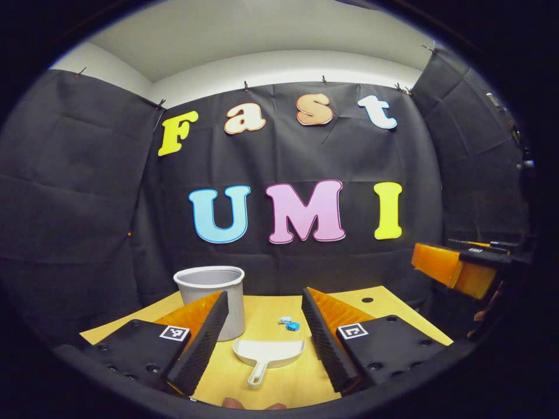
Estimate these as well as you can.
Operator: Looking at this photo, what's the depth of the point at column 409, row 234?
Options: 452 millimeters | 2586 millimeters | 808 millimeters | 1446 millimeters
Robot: 808 millimeters
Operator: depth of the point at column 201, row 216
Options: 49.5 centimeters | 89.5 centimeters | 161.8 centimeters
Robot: 89.5 centimeters
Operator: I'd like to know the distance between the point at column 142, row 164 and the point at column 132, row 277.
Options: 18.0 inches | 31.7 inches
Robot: 31.7 inches
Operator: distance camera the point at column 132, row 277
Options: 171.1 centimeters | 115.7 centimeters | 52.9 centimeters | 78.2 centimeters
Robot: 78.2 centimeters
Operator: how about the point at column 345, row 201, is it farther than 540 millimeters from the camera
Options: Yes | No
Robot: Yes
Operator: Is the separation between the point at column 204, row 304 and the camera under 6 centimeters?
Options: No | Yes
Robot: No
